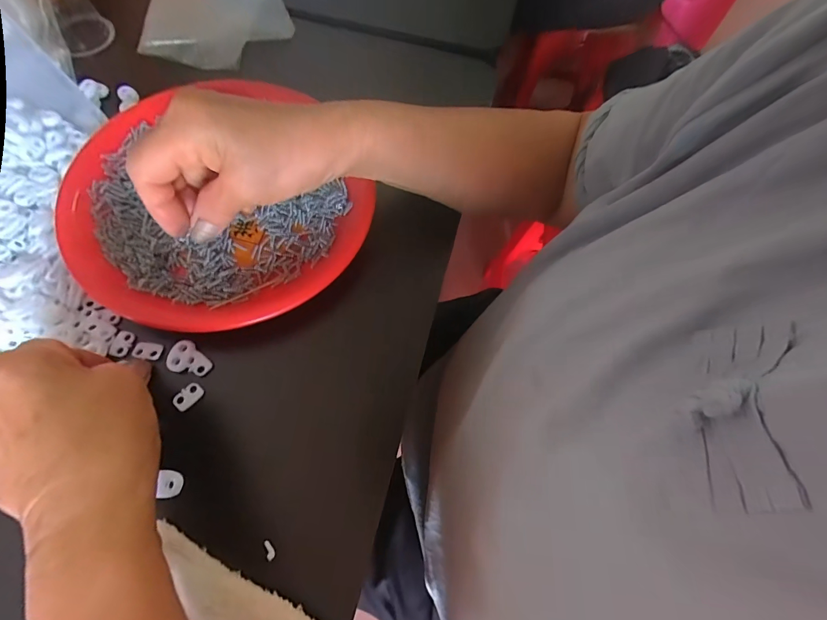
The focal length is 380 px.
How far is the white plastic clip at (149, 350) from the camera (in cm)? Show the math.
Edge pixels: (133, 348), (161, 354)
Real span: about 2.0 cm
Apparent span = sqrt((161 - 133)^2 + (354 - 348)^2) = 29 px
Depth = focal length * real span / apparent span = 380 * 2.0 / 29 = 26.2 cm
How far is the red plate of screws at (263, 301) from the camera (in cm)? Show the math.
Edge pixels: (55, 204), (375, 204)
Real span: about 25.7 cm
Apparent span = 375 - 55 = 320 px
Depth = focal length * real span / apparent span = 380 * 25.7 / 320 = 30.5 cm
